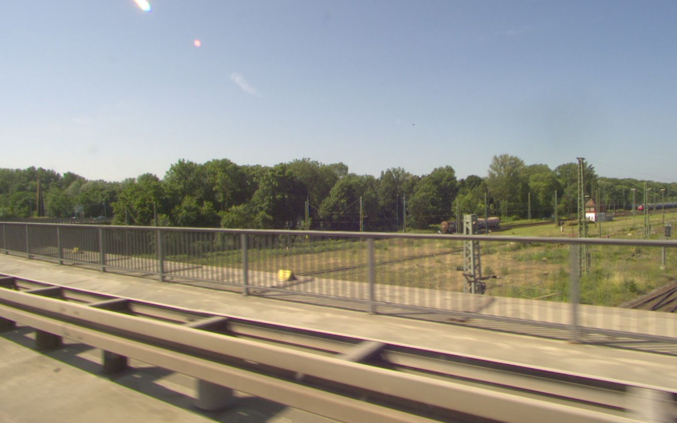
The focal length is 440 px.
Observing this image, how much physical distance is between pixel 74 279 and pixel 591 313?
39.0m

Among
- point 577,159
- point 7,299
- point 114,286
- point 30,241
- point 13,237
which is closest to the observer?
point 7,299

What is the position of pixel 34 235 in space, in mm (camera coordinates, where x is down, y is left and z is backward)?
(663, 8414, -12776)

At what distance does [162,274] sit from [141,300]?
1.66m

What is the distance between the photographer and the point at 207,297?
6.90m

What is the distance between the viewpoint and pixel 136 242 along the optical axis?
905cm

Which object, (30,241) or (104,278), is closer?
(104,278)

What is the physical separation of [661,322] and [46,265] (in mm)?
40771

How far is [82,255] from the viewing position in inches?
417

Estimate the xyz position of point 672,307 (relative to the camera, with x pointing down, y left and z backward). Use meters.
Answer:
(8.41, -30.49, -38.30)

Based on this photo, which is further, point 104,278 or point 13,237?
point 13,237

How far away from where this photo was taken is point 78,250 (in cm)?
1084

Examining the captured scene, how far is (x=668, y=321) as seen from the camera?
33.5m

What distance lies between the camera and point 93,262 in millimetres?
10267

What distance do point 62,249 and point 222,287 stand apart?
616 centimetres

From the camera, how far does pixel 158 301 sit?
678cm

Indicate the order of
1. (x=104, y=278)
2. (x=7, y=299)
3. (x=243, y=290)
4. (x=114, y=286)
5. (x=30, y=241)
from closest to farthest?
(x=7, y=299) → (x=243, y=290) → (x=114, y=286) → (x=104, y=278) → (x=30, y=241)

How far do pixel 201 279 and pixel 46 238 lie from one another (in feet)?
23.0

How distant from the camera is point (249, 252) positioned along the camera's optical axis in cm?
695

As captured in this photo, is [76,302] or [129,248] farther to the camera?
[129,248]

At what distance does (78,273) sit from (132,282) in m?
2.16

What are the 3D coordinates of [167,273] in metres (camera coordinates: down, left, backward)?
(1.24, 3.55, -9.39)

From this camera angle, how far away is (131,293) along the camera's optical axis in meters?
7.43
